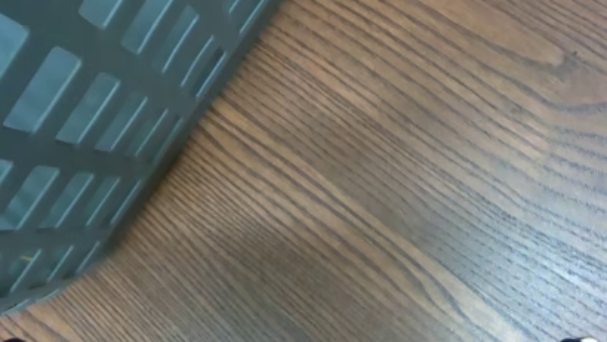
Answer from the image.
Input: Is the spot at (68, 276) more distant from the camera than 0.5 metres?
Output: no
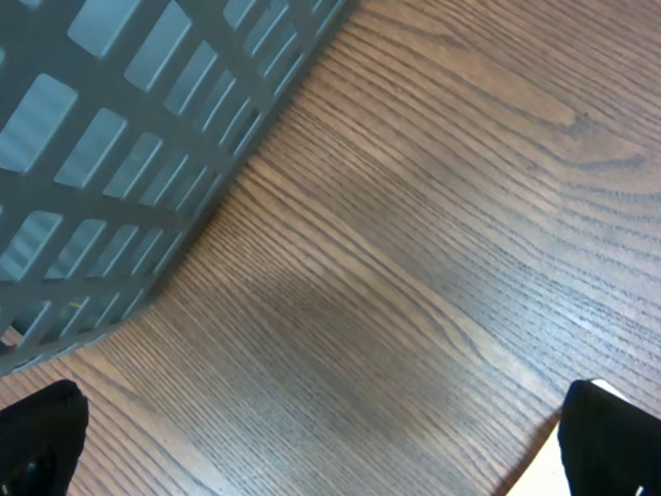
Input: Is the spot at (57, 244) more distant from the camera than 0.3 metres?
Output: no
